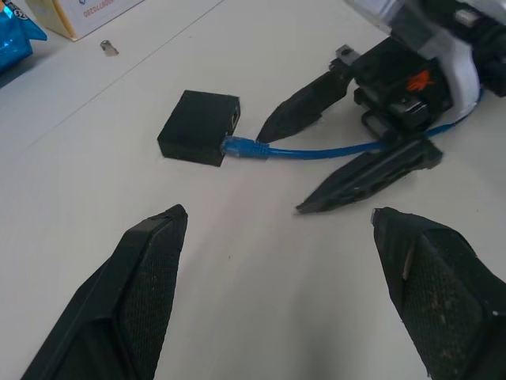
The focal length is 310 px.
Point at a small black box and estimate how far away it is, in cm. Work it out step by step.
Pixel: (202, 118)
Edges: (168, 120), (232, 132)
Size in pixels = √((232 − 168)² + (132 − 120)²) = 65 px
Real size ≈ 4.8 cm
Depth = focal length × real size ÷ size in pixels = 310 × 4.8 ÷ 65 = 22.9 cm
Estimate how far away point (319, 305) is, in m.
0.161
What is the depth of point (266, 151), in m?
0.216
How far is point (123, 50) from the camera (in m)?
0.313
